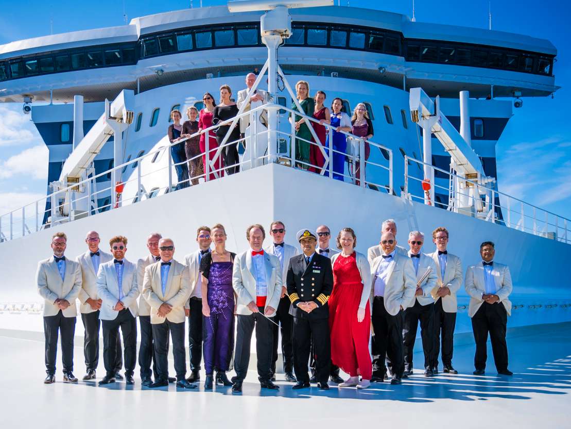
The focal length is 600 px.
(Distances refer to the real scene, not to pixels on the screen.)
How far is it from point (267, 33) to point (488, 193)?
315 inches

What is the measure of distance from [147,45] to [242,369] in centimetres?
1458

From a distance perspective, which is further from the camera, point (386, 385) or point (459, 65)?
point (459, 65)

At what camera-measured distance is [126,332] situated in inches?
255

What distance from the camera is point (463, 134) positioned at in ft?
56.7

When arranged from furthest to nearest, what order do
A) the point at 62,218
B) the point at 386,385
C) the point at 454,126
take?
the point at 454,126
the point at 62,218
the point at 386,385

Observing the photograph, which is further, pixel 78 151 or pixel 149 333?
pixel 78 151

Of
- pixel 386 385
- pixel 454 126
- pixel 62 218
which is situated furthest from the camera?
pixel 454 126

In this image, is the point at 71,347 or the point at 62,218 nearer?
the point at 71,347

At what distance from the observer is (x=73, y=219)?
1350 cm

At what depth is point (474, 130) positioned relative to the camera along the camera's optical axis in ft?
68.2

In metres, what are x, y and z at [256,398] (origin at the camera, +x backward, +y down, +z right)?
(-5.46, 1.66, -0.26)

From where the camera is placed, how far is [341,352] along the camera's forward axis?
6.12 meters

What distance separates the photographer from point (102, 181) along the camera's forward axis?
1870 centimetres

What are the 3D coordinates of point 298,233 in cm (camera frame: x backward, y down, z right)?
(-695, 22, 15)

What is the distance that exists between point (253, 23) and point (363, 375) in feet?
43.7

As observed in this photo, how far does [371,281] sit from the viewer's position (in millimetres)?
6363

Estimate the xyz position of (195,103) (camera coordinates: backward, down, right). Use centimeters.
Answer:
(-1635, -299, -243)

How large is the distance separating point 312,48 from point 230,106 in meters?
9.19

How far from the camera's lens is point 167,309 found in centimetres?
612

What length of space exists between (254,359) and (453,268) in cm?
266

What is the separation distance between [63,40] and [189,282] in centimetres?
1687

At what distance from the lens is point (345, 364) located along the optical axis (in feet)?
19.9
